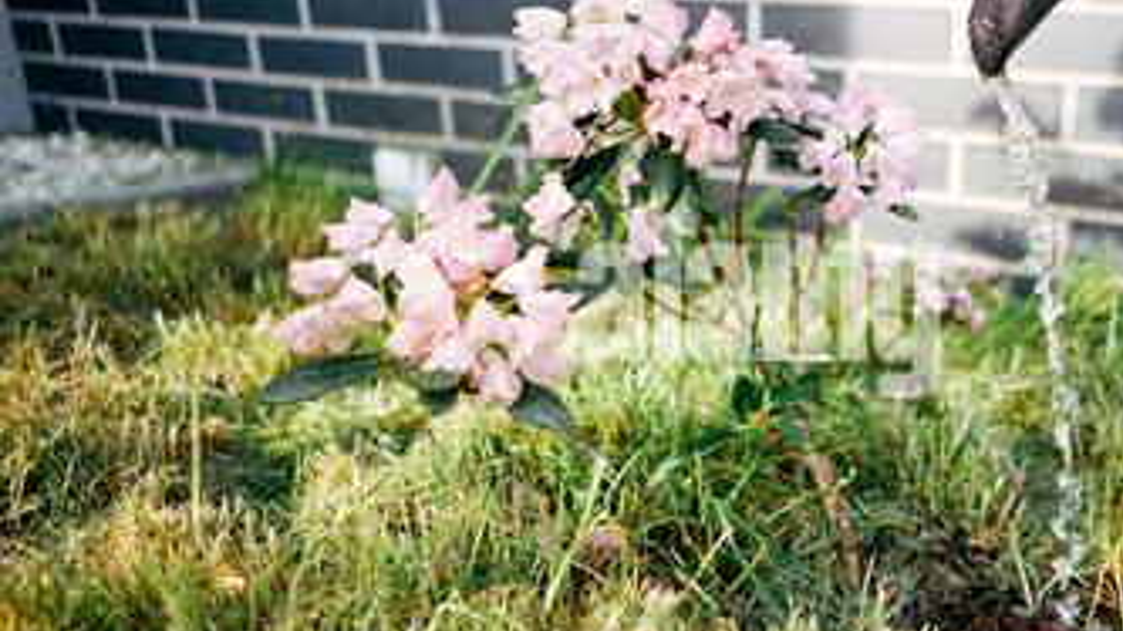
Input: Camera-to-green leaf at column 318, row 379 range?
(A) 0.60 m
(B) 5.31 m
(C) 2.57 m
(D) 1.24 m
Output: D
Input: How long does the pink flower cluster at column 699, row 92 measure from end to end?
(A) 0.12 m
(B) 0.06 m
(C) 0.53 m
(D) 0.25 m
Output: D
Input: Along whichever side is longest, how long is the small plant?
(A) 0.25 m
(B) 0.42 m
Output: B
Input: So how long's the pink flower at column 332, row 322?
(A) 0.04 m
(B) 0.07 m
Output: B
